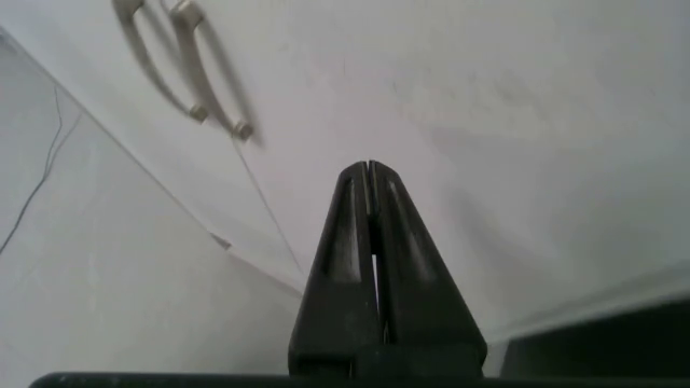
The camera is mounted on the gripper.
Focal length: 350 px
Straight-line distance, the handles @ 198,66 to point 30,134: 54.4 inches.
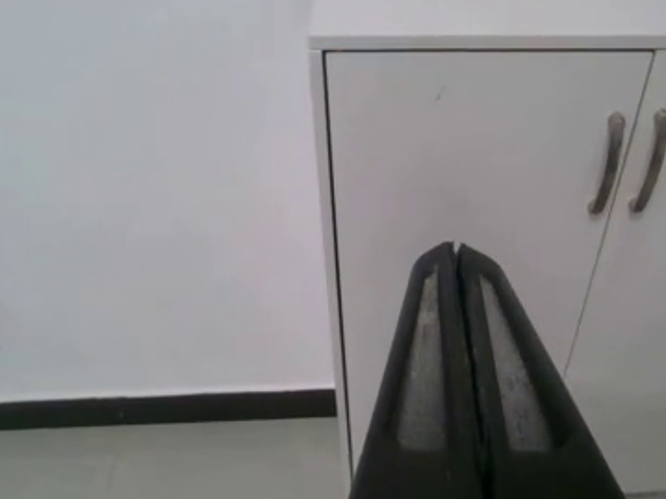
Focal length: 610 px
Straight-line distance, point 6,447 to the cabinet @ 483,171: 44.3 inches.
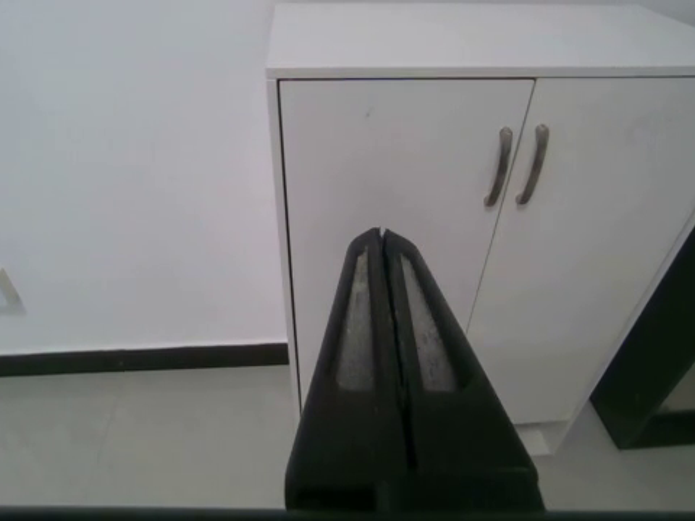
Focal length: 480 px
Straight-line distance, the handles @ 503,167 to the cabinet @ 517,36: 6.5 inches.
